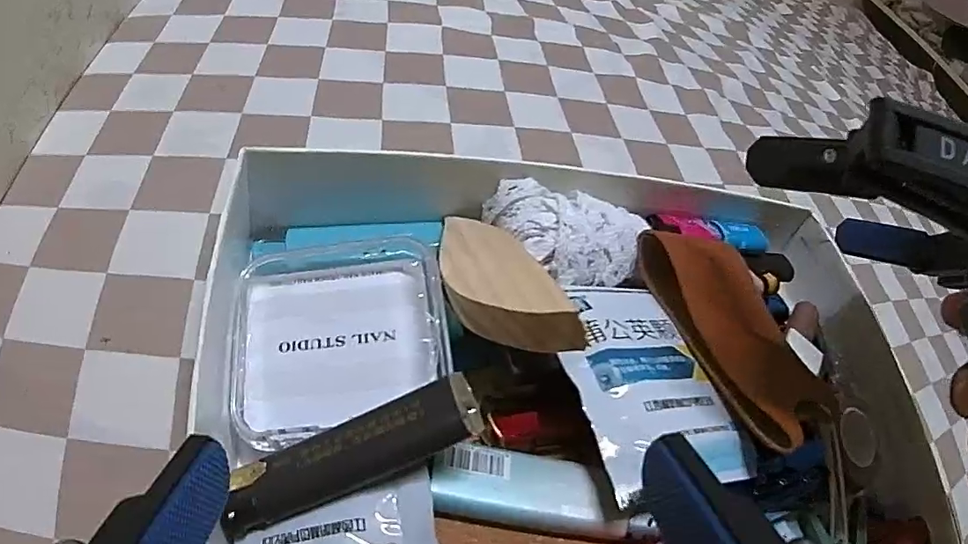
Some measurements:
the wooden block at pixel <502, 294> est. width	3 cm
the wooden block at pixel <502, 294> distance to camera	17 cm
